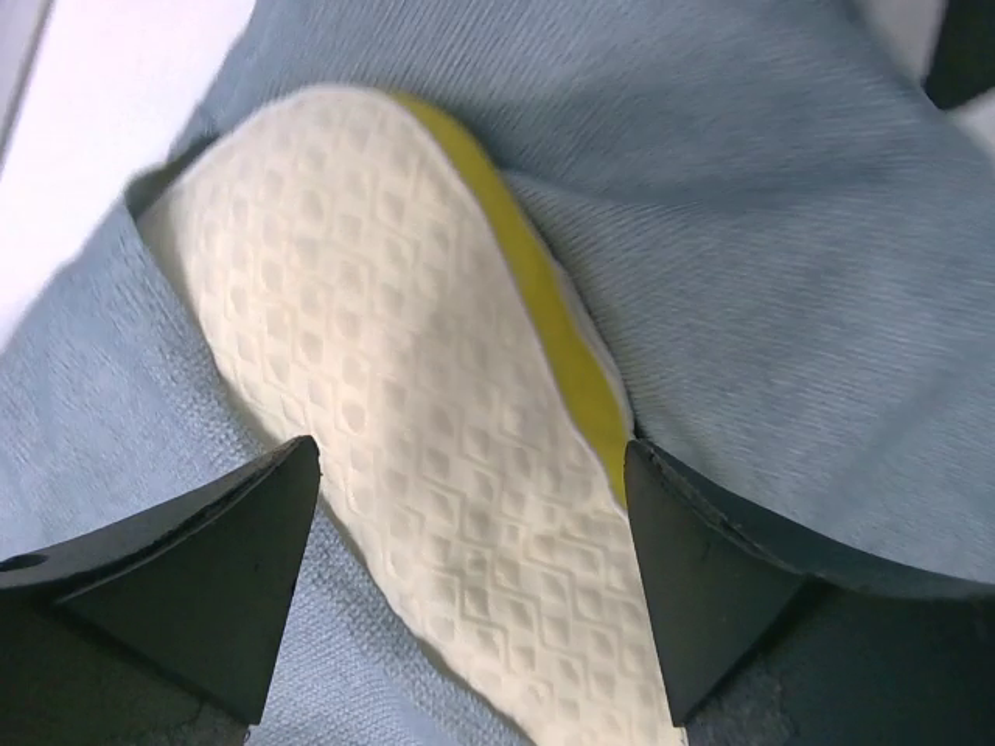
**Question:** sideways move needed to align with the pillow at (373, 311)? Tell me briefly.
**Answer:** My estimate is 3.5 cm left.

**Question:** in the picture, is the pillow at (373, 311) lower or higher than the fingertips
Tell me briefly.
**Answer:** In the picture, the pillow at (373, 311) appears higher than the fingertips.

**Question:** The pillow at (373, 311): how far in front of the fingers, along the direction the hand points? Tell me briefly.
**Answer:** Looks like 6.2 cm.

